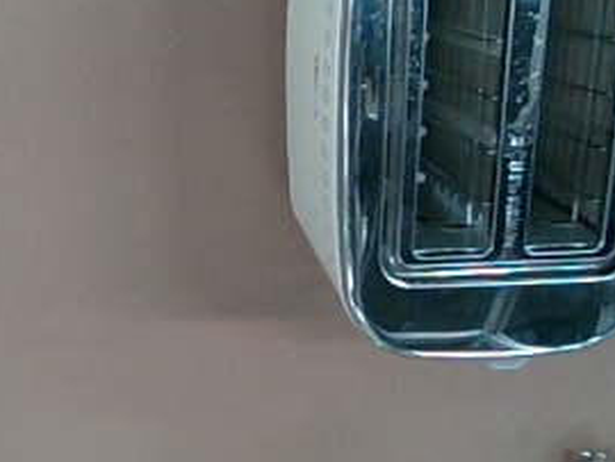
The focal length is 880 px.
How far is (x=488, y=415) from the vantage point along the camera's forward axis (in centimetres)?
66.0

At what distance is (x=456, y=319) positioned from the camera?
42.7 centimetres

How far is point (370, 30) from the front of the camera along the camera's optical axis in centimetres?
37.7

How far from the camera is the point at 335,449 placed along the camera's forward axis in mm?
648

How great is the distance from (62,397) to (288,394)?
0.158m

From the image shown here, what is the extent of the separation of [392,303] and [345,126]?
8.7cm

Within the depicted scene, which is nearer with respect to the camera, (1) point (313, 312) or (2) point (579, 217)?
(2) point (579, 217)

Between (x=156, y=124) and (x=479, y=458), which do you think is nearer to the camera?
(x=156, y=124)

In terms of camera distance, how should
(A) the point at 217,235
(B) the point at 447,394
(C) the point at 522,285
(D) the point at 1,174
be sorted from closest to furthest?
(C) the point at 522,285 → (D) the point at 1,174 → (A) the point at 217,235 → (B) the point at 447,394

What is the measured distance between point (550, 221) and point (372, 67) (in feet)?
0.416

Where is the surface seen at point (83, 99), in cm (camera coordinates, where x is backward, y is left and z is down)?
(-53.8, 14.0, -8.3)

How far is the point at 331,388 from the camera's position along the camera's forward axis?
632 millimetres

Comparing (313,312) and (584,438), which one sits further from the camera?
(584,438)

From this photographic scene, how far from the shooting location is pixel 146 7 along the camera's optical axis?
1.734 feet

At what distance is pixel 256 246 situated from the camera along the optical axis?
58.8 cm

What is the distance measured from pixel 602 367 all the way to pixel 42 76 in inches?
17.28

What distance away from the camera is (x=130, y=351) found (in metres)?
0.597

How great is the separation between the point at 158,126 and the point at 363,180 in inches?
7.80

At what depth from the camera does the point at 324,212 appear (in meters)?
0.443

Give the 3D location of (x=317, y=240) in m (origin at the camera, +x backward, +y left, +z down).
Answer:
(-0.473, -0.004, 0.005)

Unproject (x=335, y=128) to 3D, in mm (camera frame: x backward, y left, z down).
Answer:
(-395, -11, -45)

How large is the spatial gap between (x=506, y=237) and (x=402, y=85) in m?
0.091

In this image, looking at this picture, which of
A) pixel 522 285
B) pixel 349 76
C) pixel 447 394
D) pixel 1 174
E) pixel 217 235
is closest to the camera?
pixel 349 76
